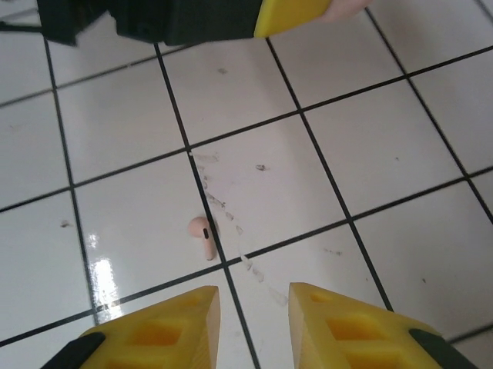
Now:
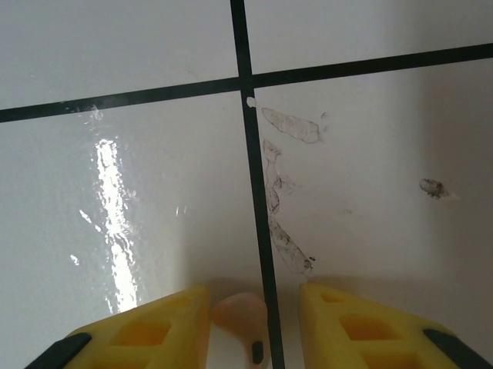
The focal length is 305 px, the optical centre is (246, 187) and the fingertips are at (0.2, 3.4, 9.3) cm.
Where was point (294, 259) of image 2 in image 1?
[217, 205]
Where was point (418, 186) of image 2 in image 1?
[255, 168]
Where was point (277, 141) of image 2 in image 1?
[202, 164]
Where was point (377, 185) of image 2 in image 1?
[241, 171]
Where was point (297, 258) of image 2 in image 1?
[218, 204]
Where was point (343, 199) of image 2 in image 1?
[230, 179]
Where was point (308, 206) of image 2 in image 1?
[218, 184]
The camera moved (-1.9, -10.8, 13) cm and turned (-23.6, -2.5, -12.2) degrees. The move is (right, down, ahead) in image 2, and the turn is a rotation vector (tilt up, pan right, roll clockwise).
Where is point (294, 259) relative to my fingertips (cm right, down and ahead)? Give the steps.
Match in image 1: (217, 205)
Lens distortion: small
Without the rotation = (217, 205) rotated by (23.6, 2.5, 12.2) degrees = (240, 70)
Disparity in y = 70 - 259 = -189 px
Pixels from centre = 70 - 187 = -117 px
Depth = (focal length * move down - pixels from centre * move ahead) / disparity = (305 * (-10.8) - (-117) * 13) / (-189) = (-3294 - (-1521)) / (-189) = -1773 / (-189) = 9.4 cm
Right of the camera = (x - centre x) * depth / focal length = (294 - 246) * 9.4 / 305 = 1.5 cm
Down from the camera = (y - centre y) * depth / focal length = (259 - 187) * 9.4 / 305 = 2.2 cm
From the fingertips = (right, down, depth) - fingertips = (1.5, 2.2, 9.4) - (0.2, 3.4, 9.3) = (1.3, -1.2, 0.1) cm
Between the fingers? maybe
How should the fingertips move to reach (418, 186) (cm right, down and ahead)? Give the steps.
Match in image 1: (255, 168)
Lens distortion: small
Without the rotation = (255, 168) rotated by (23.6, 2.5, 12.2) degrees = (289, 36)
Disparity in y = 36 - 186 = -150 px
Pixels from centre = 36 - 187 = -151 px
Depth = (focal length * move down - pixels from centre * move ahead) / disparity = (305 * (-10.8) - (-151) * 13) / (-150) = (-3294 - (-1963)) / (-150) = -1331 / (-150) = 8.9 cm
Right of the camera = (x - centre x) * depth / focal length = (418 - 246) * 8.9 / 305 = 5.0 cm
Down from the camera = (y - centre y) * depth / focal length = (186 - 187) * 8.9 / 305 = 0.0 cm
From the fingertips = (right, down, depth) - fingertips = (5.0, 0.0, 8.9) - (0.2, 3.4, 9.3) = (4.8, -3.4, -0.4) cm
Between the fingers? no
